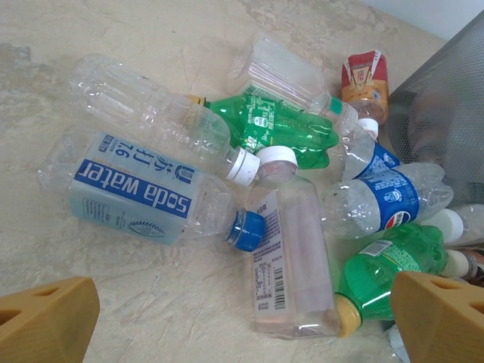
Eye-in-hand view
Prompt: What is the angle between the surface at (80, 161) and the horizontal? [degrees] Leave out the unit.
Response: 2

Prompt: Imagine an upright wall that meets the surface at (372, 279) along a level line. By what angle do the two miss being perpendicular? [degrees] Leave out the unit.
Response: 35

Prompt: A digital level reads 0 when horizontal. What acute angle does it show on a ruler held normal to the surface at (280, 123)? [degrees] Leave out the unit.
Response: 86

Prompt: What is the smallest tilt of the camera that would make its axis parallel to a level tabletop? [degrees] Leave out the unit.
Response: 55

